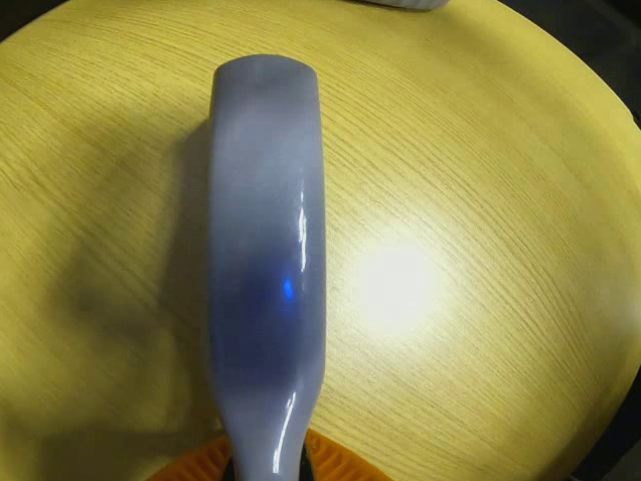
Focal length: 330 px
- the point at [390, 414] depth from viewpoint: 15.0 cm.
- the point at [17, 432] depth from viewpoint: 9.7 cm.
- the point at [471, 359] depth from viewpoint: 16.5 cm.
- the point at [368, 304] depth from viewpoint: 15.4 cm.
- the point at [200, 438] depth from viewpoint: 12.7 cm.
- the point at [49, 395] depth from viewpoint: 11.0 cm.
